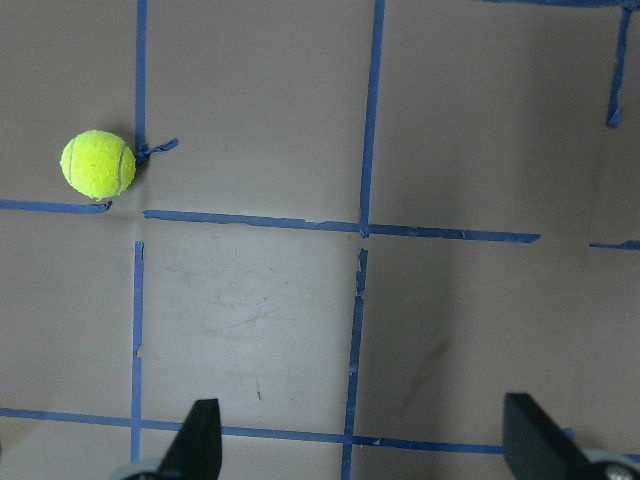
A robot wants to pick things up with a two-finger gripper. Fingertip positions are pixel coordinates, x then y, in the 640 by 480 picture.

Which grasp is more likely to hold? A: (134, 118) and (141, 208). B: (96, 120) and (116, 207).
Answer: B

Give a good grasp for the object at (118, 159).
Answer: [[104, 120], [104, 208]]

